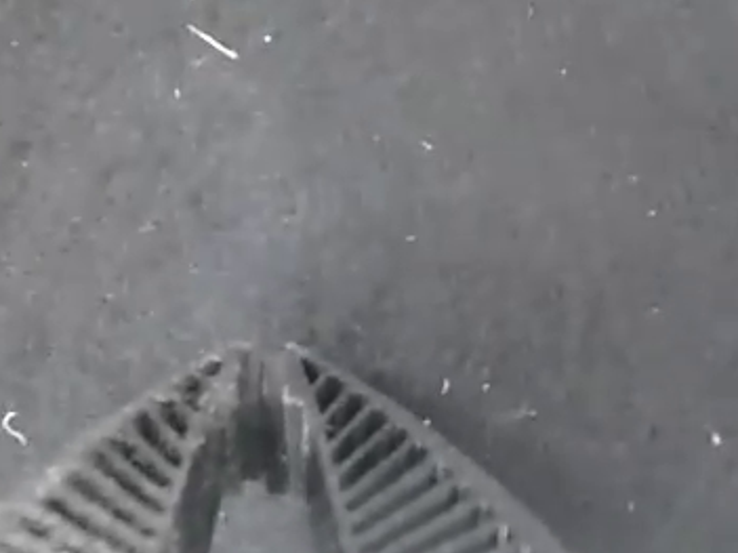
Q1. Depth reading at pixel (318, 137), in inches? Answer in a sentence.
A1. In camera coordinates, pixel (318, 137) has a depth of 5.4 inches.

Q2. What is the distance between the camera and pixel (137, 493), in inches? Answer in a sentence.
A2. From where the picture was taken, pixel (137, 493) is about 4.0 inches away.

Q3. Estimate how far from the lens pixel (505, 511) is. Use inches. Answer in a sentence.
A3. From the viewpoint of this photo, pixel (505, 511) is 3.8 inches away.

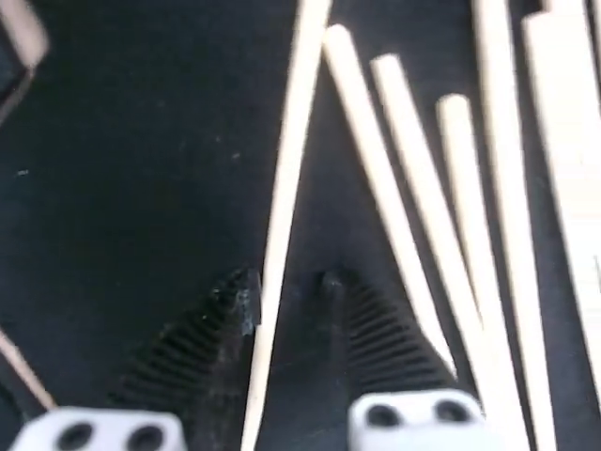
Q4. Depth reading at pixel (53, 401), in inches? Answer in a sentence.
A4. In camera coordinates, pixel (53, 401) has a depth of 5.9 inches.

Q5. What is the distance between the camera and pixel (174, 386), in inches? Answer in a sentence.
A5. From where the picture was taken, pixel (174, 386) is about 3.4 inches away.

Q6. Estimate how far from the lens pixel (244, 115) is. Use inches. Answer in a sentence.
A6. From the viewpoint of this photo, pixel (244, 115) is 4.1 inches away.

